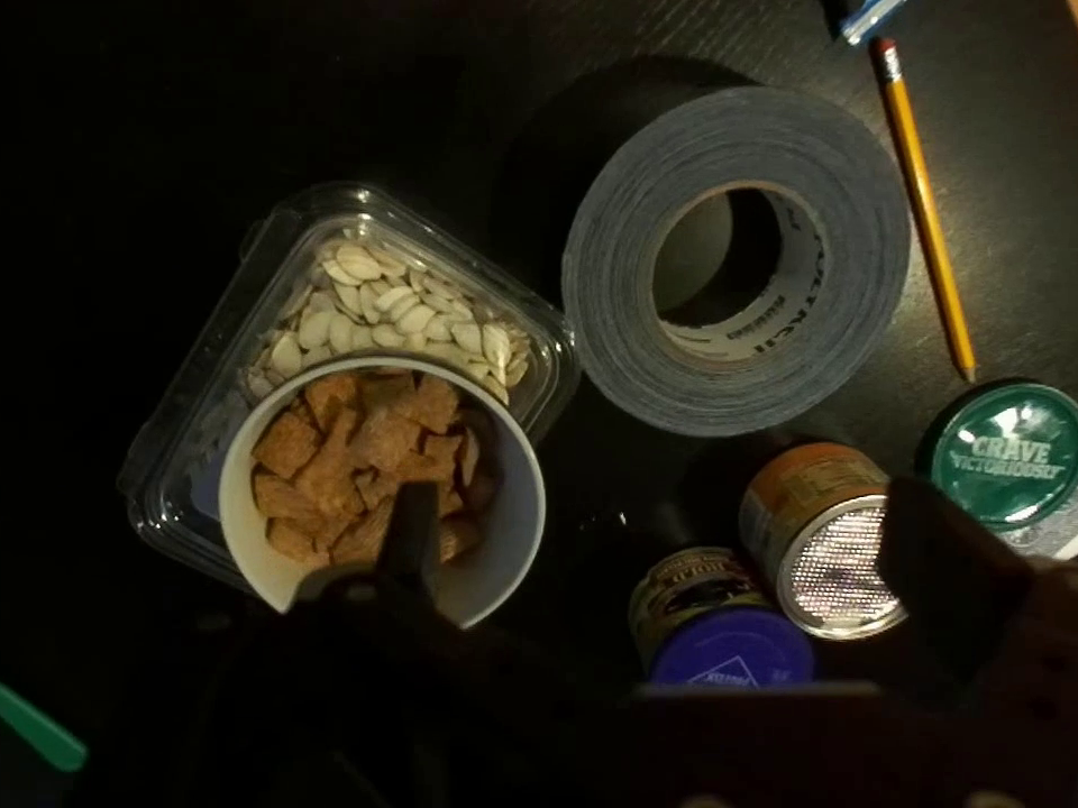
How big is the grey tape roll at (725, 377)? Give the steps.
Physical size ≈ 15.4 cm
Edges: (635, 415), (835, 106)
Size in the image = √((835 - 635)² + (415 - 106)²) = 368 px
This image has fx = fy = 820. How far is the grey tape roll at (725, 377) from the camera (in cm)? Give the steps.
Depth = focal length · physical size / size in the image = 820 · 15.4 / 368 = 34.3 cm
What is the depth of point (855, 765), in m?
0.084
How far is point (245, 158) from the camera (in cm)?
36.7
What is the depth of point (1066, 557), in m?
0.490
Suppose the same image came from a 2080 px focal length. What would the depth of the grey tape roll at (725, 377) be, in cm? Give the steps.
Depth = focal length · physical size / size in the image = 2080 · 15.4 / 368 = 87.0 cm
